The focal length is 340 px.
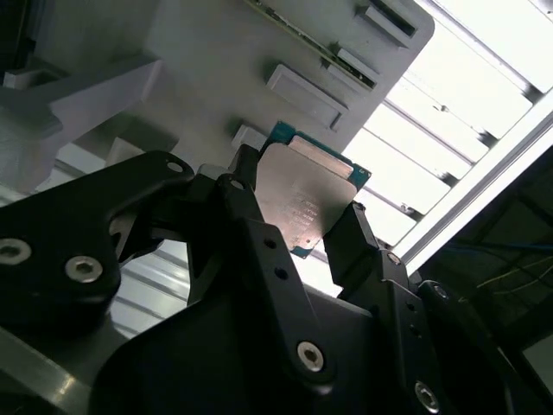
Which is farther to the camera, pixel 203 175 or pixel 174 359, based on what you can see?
pixel 203 175

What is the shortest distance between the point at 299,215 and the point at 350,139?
0.419ft

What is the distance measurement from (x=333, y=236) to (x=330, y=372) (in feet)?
0.292

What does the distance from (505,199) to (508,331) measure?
503 millimetres

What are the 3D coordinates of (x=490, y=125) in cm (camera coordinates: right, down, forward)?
(16.1, -6.0, 25.3)

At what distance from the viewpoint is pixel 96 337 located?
0.199ft

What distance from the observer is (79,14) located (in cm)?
21.7

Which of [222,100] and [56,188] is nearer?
[56,188]

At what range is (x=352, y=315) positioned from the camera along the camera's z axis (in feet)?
0.286

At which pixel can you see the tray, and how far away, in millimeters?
(203, 52), 226 millimeters

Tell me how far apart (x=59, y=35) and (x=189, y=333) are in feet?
0.804

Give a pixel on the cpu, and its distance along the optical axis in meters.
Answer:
(308, 193), 0.140 meters

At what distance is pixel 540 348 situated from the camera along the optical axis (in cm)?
110.5

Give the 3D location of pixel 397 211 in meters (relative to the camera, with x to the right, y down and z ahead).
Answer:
(0.104, 0.005, 0.290)

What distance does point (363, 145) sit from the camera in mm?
262

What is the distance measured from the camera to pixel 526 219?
3.878 feet

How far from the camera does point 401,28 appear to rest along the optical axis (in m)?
0.198

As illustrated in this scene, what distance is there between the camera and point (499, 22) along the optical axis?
0.219 meters

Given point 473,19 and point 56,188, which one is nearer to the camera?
point 56,188
